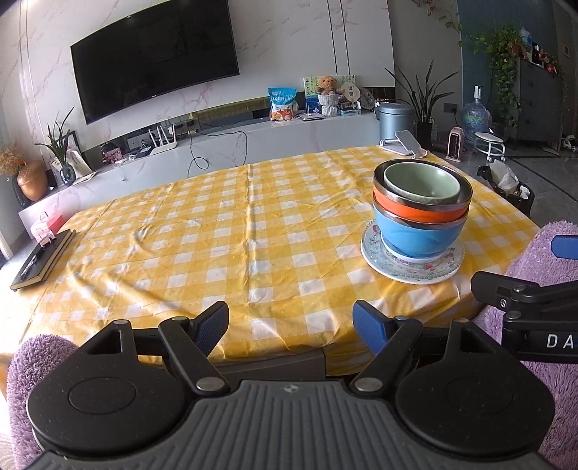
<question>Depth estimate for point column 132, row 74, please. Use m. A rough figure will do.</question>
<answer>1.32 m</answer>
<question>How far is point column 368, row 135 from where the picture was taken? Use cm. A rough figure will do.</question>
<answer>169 cm</answer>
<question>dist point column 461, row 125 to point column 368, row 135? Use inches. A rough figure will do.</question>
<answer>45 in</answer>
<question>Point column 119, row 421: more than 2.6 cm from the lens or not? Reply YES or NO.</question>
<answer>YES</answer>
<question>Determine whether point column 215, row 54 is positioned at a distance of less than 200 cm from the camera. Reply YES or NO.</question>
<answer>YES</answer>
